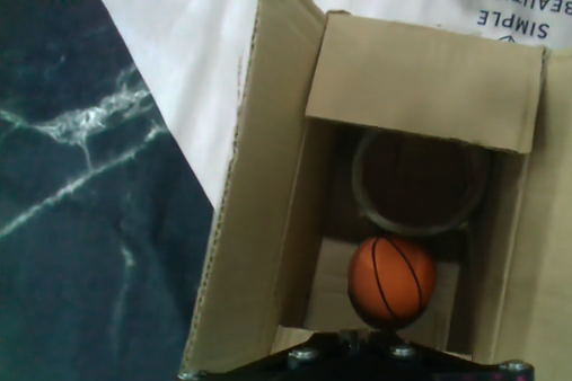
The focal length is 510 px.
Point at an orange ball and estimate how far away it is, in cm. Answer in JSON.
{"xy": [390, 275], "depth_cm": 31.7}
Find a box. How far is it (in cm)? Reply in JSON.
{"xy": [559, 107], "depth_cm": 23.0}
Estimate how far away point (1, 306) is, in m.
0.394
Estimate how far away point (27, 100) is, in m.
0.408
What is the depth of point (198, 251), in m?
0.388
